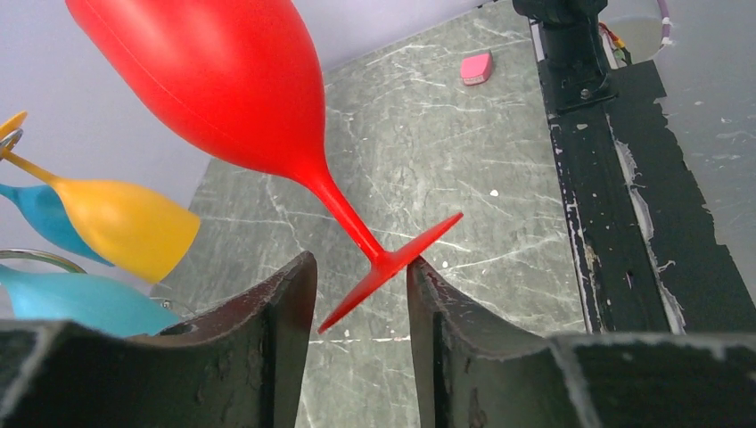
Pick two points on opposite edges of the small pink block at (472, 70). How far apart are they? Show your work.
True size ≈ 4.9 cm
Edges: (460, 74), (492, 65)
Size in the image = √((492 - 460)² + (74 - 65)²) = 33 px
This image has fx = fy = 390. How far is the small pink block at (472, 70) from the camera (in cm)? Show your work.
Distance = focal length · true size / size in the image = 390 · 4.9 / 33 = 57.9 cm
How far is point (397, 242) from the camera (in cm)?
49.4
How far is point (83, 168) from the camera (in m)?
0.64
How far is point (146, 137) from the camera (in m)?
0.75
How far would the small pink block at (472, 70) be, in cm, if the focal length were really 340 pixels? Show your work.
Distance = focal length · true size / size in the image = 340 · 4.9 / 33 = 50.5 cm
